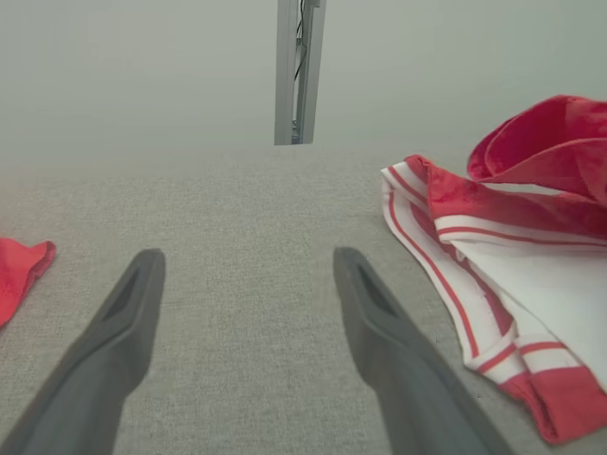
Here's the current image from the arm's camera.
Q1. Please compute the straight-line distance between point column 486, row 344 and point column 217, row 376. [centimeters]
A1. Looks like 13.4 cm.

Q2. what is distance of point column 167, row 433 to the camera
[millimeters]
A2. I'd say 176 mm.

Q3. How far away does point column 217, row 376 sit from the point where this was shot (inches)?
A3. Approximately 7.9 in.

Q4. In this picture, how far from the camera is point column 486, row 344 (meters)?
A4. Roughly 0.220 m from the viewpoint.

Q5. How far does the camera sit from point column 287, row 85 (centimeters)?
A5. Somewhere near 70.2 cm.

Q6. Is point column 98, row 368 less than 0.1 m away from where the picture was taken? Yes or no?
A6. Yes.

